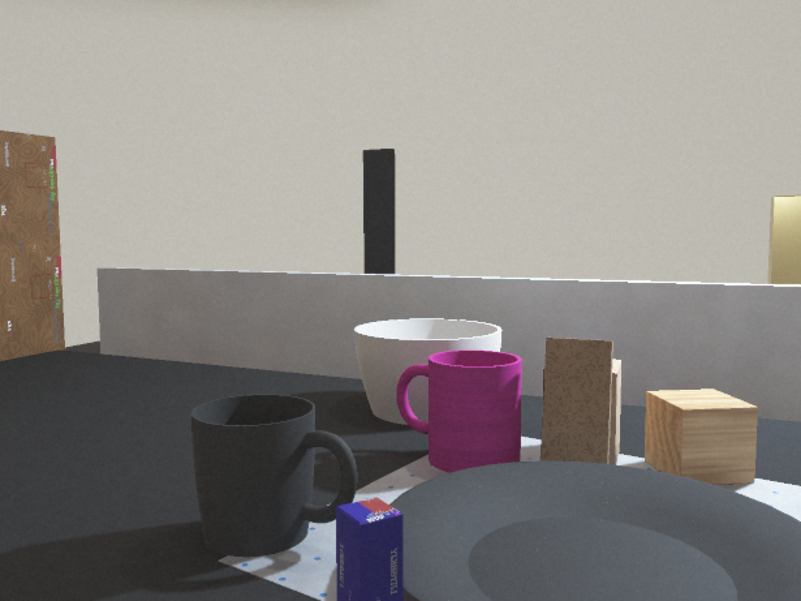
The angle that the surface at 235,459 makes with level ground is 88°.
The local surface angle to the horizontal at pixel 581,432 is 76°.
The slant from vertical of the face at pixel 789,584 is 65°.
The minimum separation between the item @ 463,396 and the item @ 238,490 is 134 mm.
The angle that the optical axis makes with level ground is 6°.
